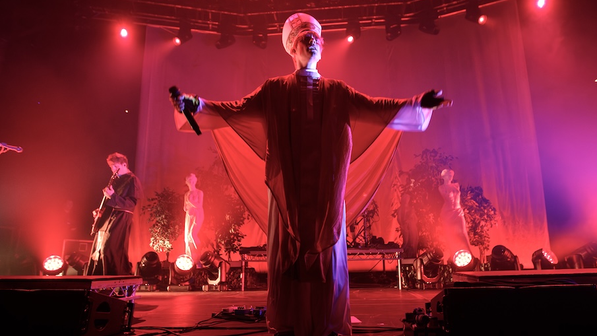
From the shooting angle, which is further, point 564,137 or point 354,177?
point 564,137

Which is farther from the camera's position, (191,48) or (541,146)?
(191,48)

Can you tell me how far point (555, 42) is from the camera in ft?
30.2

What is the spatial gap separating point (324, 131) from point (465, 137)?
819 cm

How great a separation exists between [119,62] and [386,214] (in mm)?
8189

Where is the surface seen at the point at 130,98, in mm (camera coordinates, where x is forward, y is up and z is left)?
(10137, 1868, 4490)

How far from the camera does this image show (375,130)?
2.49 m

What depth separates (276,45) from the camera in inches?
423

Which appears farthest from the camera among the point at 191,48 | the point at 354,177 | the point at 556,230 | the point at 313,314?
the point at 191,48

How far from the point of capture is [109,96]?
391 inches

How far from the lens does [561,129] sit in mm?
8864

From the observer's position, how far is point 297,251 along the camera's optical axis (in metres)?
2.05

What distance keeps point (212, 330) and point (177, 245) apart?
7013 millimetres

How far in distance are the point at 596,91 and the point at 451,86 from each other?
328 centimetres

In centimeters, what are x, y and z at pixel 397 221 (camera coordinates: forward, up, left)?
(887, -130, -241)

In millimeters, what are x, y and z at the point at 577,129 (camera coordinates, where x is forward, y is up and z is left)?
(8751, 925, -6764)

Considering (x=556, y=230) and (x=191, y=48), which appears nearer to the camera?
(x=556, y=230)

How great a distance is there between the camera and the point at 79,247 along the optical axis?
9379mm

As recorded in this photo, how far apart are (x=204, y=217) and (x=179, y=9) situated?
5741 millimetres

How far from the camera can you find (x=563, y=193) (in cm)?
860

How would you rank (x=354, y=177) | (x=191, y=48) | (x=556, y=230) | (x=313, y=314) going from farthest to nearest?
(x=191, y=48) → (x=556, y=230) → (x=354, y=177) → (x=313, y=314)

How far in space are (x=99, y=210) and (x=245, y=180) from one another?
3.61 metres

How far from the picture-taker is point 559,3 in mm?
9173
